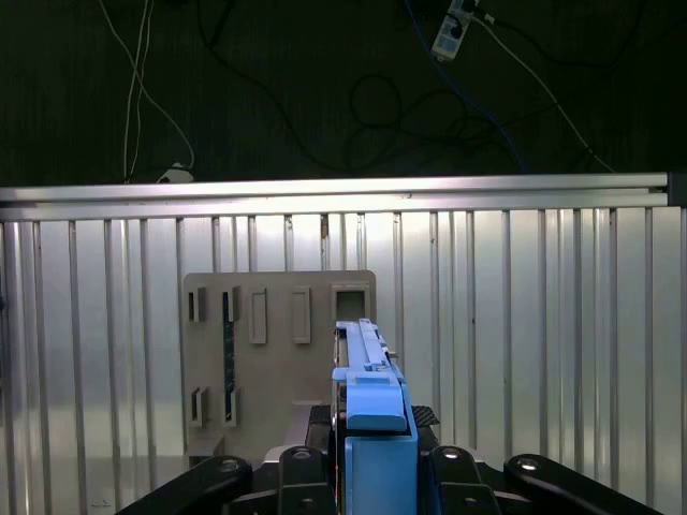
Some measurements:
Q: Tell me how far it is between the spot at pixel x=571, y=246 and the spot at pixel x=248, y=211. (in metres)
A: about 0.359 m
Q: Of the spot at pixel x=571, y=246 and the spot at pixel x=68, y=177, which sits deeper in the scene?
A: the spot at pixel x=68, y=177
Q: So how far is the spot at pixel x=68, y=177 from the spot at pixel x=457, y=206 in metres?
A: about 1.314 m
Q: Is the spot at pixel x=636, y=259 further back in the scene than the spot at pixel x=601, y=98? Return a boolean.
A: false
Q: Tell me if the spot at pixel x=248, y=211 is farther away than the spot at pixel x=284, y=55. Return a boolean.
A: false
